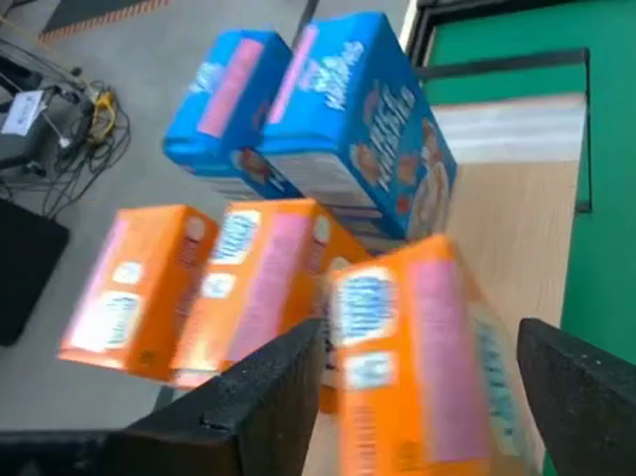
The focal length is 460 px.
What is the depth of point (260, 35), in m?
0.218
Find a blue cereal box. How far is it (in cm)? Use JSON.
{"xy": [353, 142], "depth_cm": 18.3}
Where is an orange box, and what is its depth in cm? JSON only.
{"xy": [124, 330], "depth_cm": 17.6}
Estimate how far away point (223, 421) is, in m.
0.060
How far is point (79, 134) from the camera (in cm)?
253.8
